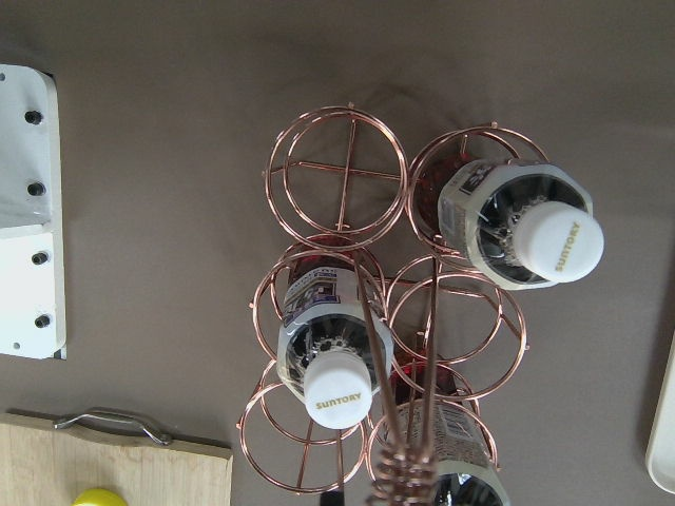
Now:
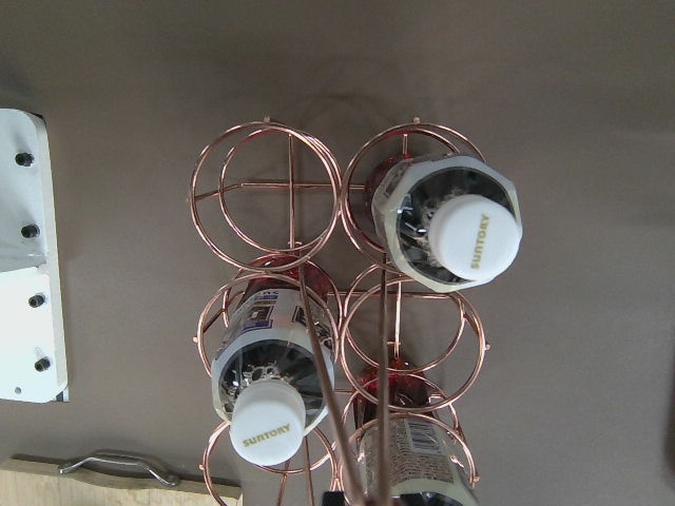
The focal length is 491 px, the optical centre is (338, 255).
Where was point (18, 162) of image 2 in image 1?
[27, 120]
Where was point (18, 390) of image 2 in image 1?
[17, 345]
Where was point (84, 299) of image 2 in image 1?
[86, 260]
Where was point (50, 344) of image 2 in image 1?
[50, 302]
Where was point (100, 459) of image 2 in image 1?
[94, 416]
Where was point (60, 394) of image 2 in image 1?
[58, 352]
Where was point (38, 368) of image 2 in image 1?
[38, 324]
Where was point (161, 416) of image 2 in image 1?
[157, 378]
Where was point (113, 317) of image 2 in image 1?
[114, 279]
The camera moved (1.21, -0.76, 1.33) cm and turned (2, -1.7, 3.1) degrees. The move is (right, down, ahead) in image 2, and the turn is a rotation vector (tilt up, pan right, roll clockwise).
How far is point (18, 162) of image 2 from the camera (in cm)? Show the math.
Same point in image 1: (27, 120)
Lens distortion: small
Corrected for the turn = (27, 120) rotated by (-2, 1.7, -3.1) degrees = (43, 157)
Shift in x = 43 - 18 = 25 px
Pixels from centre = 43 - 338 = -295 px
Depth = (focal length * move right - pixels from centre * move ahead) / shift = (491 * 1.21 - (-295) * 1.33) / 25 = (594.11 - (-392.35)) / 25 = 986.46 / 25 = 39.5 cm
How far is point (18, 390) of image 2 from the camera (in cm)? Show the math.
Same point in image 1: (17, 345)
Lens distortion: small
Corrected for the turn = (17, 345) rotated by (-2, 1.7, -3.1) degrees = (41, 378)
Shift in x = 41 - 18 = 23 px
Pixels from centre = 41 - 338 = -297 px
Depth = (focal length * move right - pixels from centre * move ahead) / shift = (491 * 1.21 - (-297) * 1.33) / 23 = (594.11 - (-395.01)) / 23 = 989.12 / 23 = 43.0 cm
